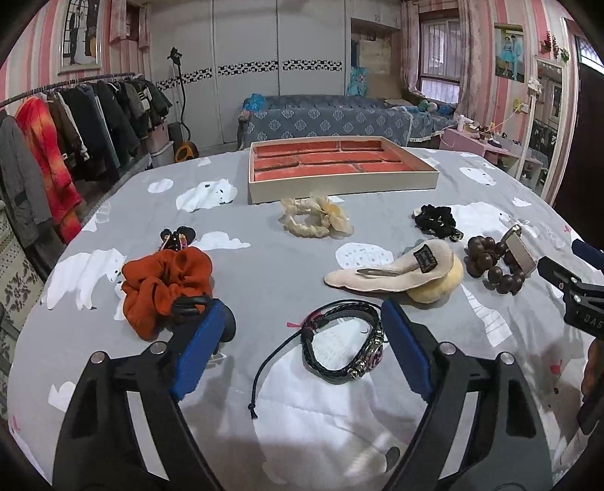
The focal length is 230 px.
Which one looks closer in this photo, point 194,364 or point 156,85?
point 194,364

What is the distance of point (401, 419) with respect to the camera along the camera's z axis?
0.371 ft

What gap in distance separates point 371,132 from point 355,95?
207.3 cm

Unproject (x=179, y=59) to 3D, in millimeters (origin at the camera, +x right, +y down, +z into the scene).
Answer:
(-1531, -2260, 1947)

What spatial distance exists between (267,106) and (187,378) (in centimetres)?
301.8

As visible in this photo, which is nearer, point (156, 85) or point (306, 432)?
point (306, 432)

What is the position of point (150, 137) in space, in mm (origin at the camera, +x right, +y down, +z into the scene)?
(-1763, -1205, 2118)

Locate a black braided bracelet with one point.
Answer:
(341, 346)

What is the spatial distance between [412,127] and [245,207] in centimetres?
186.6

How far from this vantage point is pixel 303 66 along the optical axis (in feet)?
9.09

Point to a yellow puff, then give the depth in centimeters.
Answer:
(399, 272), 20.5 centimeters

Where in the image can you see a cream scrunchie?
(313, 217)

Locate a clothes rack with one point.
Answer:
[56, 150]

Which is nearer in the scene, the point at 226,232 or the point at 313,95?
the point at 226,232

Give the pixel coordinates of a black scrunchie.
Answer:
[435, 221]

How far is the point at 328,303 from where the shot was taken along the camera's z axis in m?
0.20

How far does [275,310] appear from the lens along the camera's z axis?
196 mm

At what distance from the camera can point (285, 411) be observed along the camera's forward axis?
12.6cm

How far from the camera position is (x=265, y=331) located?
0.589 ft

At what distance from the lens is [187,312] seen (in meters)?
0.14

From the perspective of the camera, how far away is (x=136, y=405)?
4.44 inches

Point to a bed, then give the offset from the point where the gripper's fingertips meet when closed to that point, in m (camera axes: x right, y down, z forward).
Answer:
[328,117], offset (0.193, -0.913, 1.362)

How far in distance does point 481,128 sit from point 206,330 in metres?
2.53
